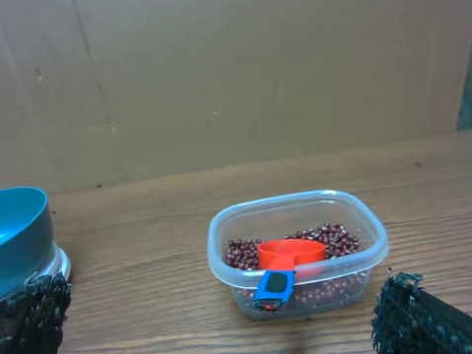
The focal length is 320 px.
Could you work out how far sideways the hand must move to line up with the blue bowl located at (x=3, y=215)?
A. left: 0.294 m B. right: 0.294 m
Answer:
A. left: 0.294 m
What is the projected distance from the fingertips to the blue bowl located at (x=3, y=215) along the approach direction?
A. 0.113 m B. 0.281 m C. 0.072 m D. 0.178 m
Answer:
B. 0.281 m
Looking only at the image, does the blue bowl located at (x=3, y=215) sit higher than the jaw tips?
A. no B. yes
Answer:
B. yes
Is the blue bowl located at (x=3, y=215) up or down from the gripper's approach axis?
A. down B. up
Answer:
A. down
